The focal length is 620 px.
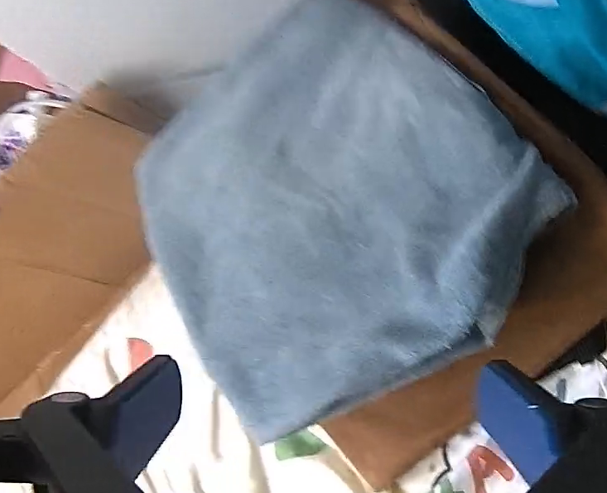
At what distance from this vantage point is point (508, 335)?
1.186 feet

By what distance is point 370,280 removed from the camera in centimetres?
35.7

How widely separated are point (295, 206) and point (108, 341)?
40.7cm

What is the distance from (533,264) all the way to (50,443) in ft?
1.088

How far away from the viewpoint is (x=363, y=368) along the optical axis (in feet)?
1.103

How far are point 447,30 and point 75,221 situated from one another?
41.3cm

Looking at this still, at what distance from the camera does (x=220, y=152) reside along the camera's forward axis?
45.2 cm

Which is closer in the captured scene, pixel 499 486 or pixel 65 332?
pixel 499 486

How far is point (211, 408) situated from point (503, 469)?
29.2 cm

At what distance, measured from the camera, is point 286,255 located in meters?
0.395

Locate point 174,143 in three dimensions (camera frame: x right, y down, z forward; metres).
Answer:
(-0.105, -0.082, 0.487)

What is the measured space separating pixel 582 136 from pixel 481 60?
0.307 feet

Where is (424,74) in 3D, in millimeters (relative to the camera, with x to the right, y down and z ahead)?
(79, -113, 388)

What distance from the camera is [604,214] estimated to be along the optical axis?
13.43 inches

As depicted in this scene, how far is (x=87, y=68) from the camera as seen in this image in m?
0.532

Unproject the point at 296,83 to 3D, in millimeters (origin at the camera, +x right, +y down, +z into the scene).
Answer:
(-6, -119, 439)

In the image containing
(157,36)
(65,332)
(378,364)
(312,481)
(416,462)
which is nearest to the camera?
(378,364)

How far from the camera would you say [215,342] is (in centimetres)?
40.0

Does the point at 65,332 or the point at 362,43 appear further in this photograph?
the point at 65,332

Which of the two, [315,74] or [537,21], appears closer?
[537,21]

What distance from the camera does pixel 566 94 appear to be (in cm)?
38.9

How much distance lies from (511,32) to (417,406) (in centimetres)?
25.2

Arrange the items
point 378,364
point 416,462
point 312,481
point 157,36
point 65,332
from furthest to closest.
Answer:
1. point 65,332
2. point 157,36
3. point 312,481
4. point 416,462
5. point 378,364
